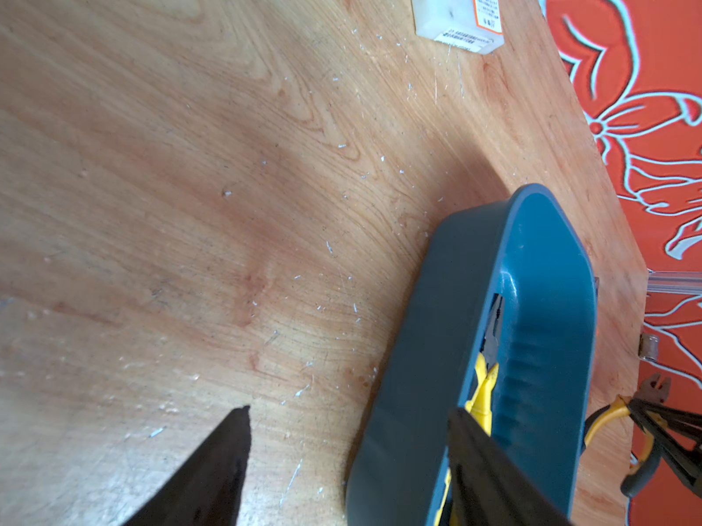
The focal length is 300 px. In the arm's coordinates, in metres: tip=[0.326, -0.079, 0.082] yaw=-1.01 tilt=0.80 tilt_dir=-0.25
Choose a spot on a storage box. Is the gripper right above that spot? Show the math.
Storage box: at (421, 342)
Spot straight below the gripper: (265, 368)
Gap right in the image ≈ 0.084 m
Gap up in the image ≈ 0.006 m
Image right, in the arm's axes = (cos(yaw), sin(yaw)) = (cos(-1.01), sin(-1.01)) = (0.532, -0.847)
Image up, in the arm's axes = (-sin(yaw), cos(yaw)) = (0.847, 0.532)
Move = gap right · image right + gap up · image up = 0.084 · (0.532, -0.847) + 0.006 · (0.847, 0.532) = (0.050, -0.068) m
Goal = tip + move = (0.326, -0.079) + (0.050, -0.068) = (0.376, -0.147) m
Distance to move = √(0.050² + (-0.068)²) = 0.084 m
Lined up (within 0.02 m)? 0.084 ≥ 0.02, so no
